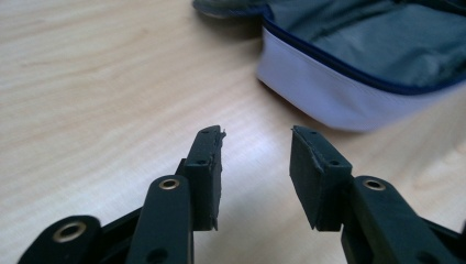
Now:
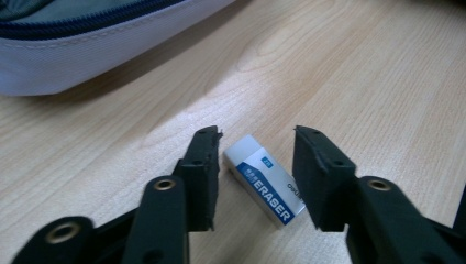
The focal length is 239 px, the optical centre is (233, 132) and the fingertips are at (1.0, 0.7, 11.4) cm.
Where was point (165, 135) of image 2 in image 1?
[433, 181]
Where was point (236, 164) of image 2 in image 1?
out of view
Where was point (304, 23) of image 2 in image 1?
out of view
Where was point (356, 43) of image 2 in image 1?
out of view
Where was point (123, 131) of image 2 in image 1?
[394, 169]
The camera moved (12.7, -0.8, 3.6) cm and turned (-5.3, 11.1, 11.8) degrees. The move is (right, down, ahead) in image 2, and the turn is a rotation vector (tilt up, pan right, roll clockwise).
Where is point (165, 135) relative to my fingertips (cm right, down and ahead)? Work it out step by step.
In image 1: (433, 181)
Lens distortion: small
Corrected for the turn = (433, 181) rotated by (5.3, -11.1, -11.8) degrees = (366, 122)
Shift in x = 366 − 165 = 201 px
Pixels from centre = 366 − 233 = 133 px
Depth = (focal length × move right − pixels from centre × move ahead) / shift = (239 × 12.7 − 133 × 3.6) / 201 = (3035.3 − 478.8) / 201 = 2556.5 / 201 = 12.7 cm
Right of the camera = (x − centre x) × depth / focal length = (165 − 233) × 12.7 / 239 = -3.6 cm
Down from the camera = (y − centre y) × depth / focal length = (135 − 132) × 12.7 / 239 = 0.2 cm
Offset = (right, down, depth) − fingertips = (-3.6, 0.2, 12.7) − (1.0, 0.7, 11.4) = (-4.6, -0.5, 1.3) cm
If I closed now, would that point be between the fingertips? maybe
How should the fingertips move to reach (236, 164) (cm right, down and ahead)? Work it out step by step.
In image 1: out of view, so can't triangulate
Depth by eye ≈ 11.1 cm
Right of the camera = (x − centre x) × depth / focal length = (236 − 233) × 11.1 / 239 = 0.1 cm
Down from the camera = (y − centre y) × depth / focal length = (164 − 132) × 11.1 / 239 = 1.5 cm
Offset = (right, down, depth) − fingertips = (0.1, 1.5, 11.1) − (1.0, 0.7, 11.4) = (-0.9, 0.8, -0.3) cm
If I closed now, would that point be between the fingertips? yes
